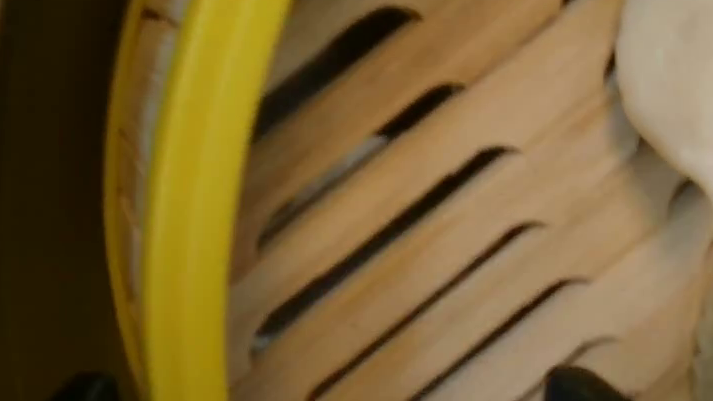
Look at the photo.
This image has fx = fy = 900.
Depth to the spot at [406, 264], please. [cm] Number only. 14.3
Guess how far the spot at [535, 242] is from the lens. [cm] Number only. 14.9
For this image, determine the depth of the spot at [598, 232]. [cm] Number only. 15.1
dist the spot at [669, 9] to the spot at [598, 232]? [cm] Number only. 3.7
